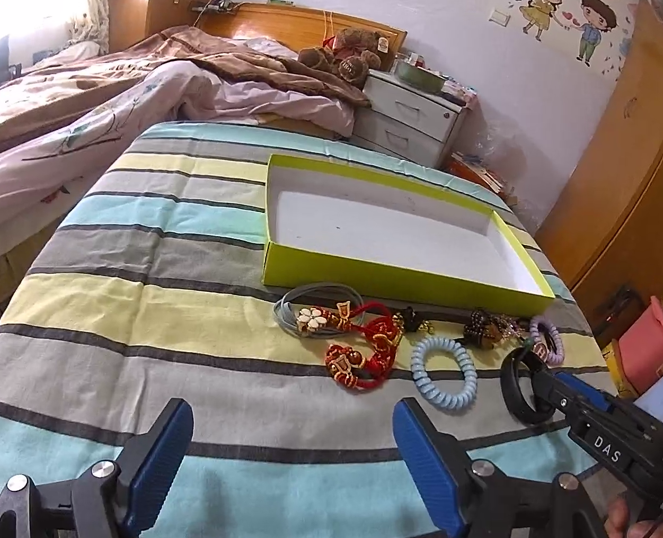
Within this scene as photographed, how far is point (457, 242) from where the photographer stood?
0.342m

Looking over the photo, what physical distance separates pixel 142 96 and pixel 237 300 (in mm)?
581

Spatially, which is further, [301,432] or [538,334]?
[538,334]

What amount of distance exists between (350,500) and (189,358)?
11.1 cm

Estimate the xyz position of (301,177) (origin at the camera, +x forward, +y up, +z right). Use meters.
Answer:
(0.320, 0.094, -0.029)

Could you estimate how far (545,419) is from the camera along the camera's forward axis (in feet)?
0.623

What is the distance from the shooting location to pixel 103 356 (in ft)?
0.448

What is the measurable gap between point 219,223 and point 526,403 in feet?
0.889

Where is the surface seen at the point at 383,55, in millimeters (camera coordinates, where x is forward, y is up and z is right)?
(1315, 1039, 276)

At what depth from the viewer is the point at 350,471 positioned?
13.7 cm

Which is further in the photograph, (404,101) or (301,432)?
(404,101)

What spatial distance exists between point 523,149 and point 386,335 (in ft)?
5.458

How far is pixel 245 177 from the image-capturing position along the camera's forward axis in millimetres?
319

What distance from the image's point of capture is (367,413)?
16.5cm

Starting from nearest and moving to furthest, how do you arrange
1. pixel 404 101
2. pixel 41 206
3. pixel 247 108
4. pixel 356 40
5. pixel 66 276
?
pixel 66 276 < pixel 41 206 < pixel 247 108 < pixel 404 101 < pixel 356 40

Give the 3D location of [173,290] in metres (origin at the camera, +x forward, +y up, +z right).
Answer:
(0.185, -0.011, -0.098)

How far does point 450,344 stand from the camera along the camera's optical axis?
0.217 metres

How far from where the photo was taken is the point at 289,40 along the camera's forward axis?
159.5 centimetres

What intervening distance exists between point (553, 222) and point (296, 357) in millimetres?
1627

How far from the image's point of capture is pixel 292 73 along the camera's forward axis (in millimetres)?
1208

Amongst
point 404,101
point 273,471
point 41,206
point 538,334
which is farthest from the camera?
point 404,101

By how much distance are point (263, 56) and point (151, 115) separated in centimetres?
88.4
